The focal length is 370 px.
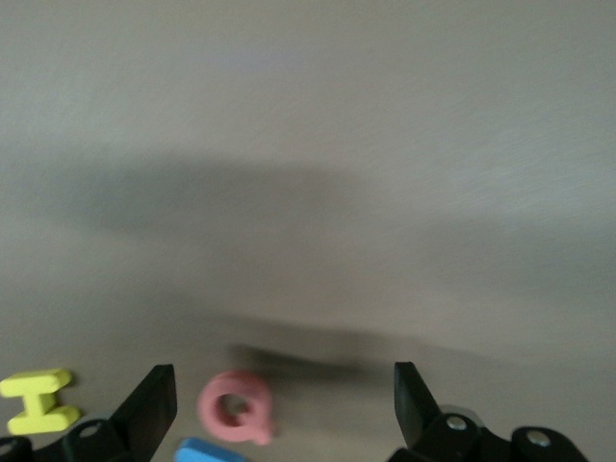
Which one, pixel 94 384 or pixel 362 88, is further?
pixel 94 384

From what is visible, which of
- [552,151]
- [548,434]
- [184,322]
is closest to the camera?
[548,434]

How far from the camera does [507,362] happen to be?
166 millimetres

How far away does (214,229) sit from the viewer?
6.69 inches

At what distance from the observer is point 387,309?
16.8cm

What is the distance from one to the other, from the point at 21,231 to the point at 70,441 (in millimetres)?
123

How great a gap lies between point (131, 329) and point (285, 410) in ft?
0.28

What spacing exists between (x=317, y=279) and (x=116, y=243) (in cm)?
9.6

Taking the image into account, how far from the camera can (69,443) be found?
3.86 inches

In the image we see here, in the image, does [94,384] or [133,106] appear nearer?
[133,106]

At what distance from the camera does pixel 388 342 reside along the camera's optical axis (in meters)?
0.17

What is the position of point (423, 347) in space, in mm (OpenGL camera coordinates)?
(52, -52, -169)

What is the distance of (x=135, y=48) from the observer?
0.534 feet

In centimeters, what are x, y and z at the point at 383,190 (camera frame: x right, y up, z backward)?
(3.2, 1.8, -16.1)

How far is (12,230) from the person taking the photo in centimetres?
17.8

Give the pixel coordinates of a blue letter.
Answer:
[207,450]

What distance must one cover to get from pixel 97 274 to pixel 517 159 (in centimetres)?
19.7

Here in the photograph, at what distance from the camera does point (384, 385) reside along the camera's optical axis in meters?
0.17
